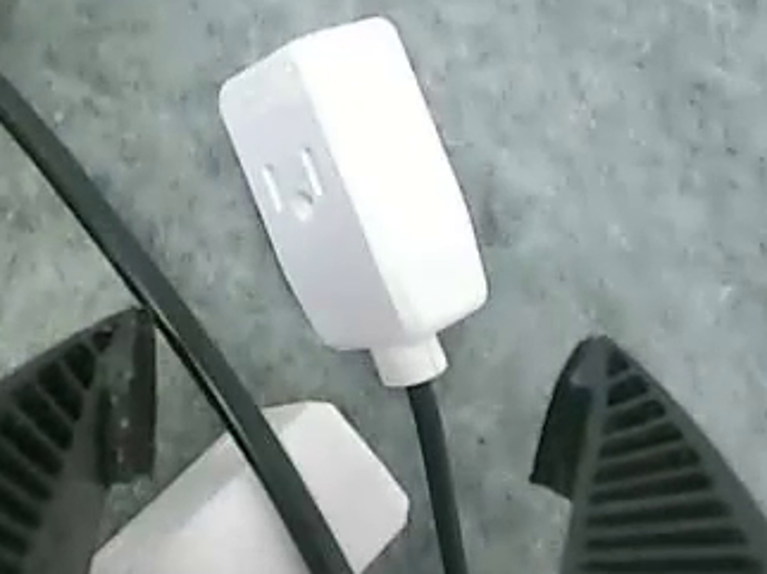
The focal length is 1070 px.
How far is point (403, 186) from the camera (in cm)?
16.3
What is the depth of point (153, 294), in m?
0.146
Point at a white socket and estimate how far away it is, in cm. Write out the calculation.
Position in the image: (356, 182)
Endpoints: (295, 39), (431, 380)
Size in pixels = sqrt((431 - 295)^2 + (380 - 39)^2) = 367 px
True size: about 5.8 cm
Distance from the camera = focal length * true size / size in pixels = 1070 * 5.8 / 367 = 16.9 cm
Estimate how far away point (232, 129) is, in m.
0.179
